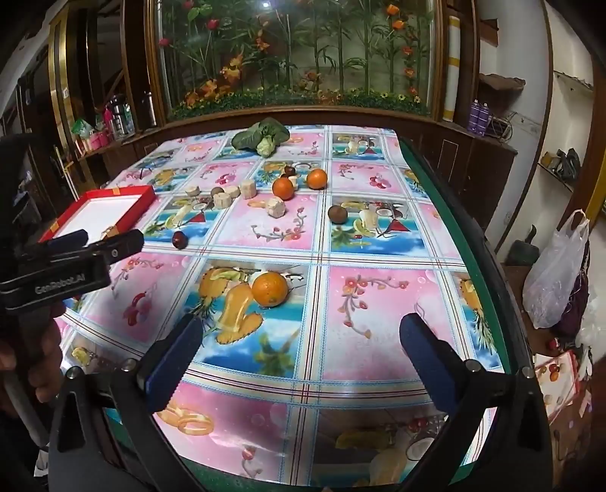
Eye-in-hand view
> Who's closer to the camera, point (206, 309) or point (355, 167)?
Point (206, 309)
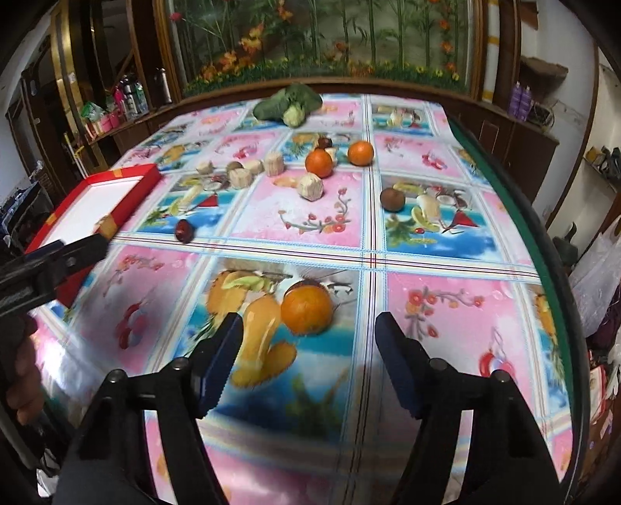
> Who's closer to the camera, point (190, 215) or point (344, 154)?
Point (190, 215)
